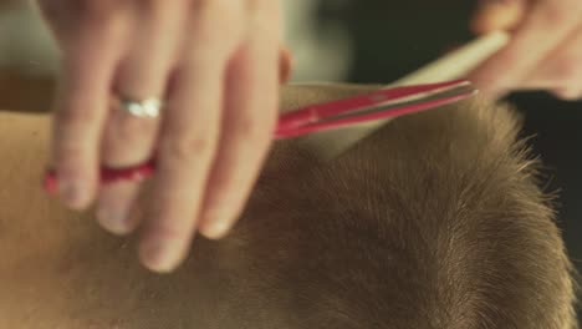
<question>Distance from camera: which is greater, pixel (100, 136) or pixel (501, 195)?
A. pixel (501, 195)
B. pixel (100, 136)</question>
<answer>A</answer>
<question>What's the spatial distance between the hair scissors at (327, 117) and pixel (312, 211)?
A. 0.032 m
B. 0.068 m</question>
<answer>B</answer>
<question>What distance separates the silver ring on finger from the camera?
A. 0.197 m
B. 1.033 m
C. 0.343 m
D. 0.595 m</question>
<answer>C</answer>
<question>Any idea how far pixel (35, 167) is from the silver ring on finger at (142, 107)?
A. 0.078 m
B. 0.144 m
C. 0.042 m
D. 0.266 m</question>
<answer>B</answer>
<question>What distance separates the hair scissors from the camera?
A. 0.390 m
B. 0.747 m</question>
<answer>A</answer>
